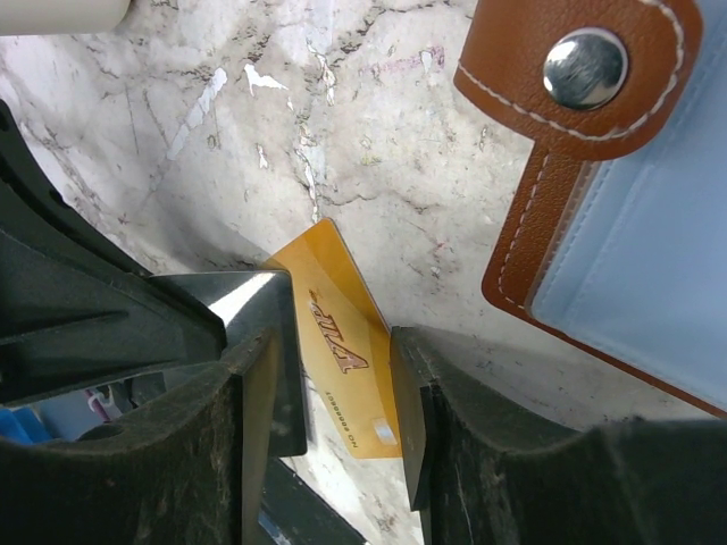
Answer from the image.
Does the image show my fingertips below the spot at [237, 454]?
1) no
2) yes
1

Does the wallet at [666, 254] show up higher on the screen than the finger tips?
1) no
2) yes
2

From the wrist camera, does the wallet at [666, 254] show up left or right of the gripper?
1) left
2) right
2

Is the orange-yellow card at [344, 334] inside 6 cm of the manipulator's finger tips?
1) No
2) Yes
2

